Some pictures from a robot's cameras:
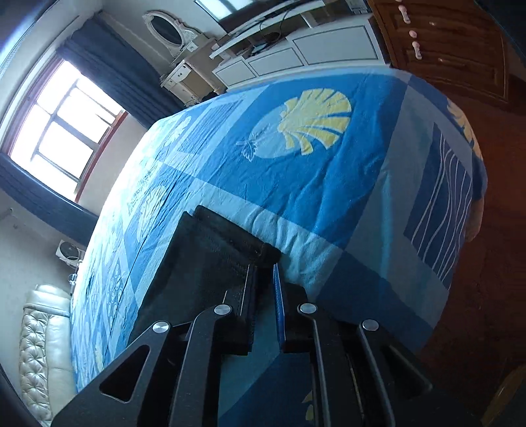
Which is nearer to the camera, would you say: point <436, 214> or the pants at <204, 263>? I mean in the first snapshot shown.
Going with point <436, 214>.
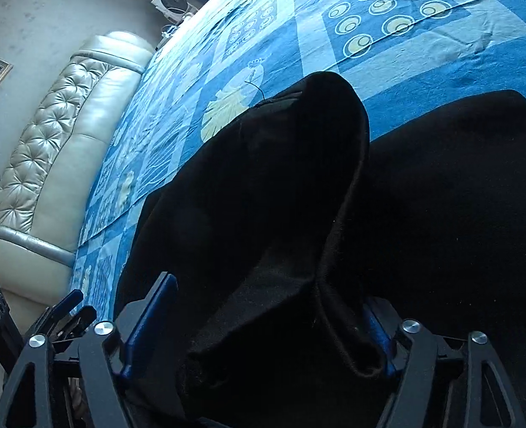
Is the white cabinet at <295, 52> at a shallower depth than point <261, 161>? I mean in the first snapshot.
nope
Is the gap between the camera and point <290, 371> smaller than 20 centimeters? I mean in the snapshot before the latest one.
yep
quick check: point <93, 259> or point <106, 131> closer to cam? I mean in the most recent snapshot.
That would be point <93, 259>.
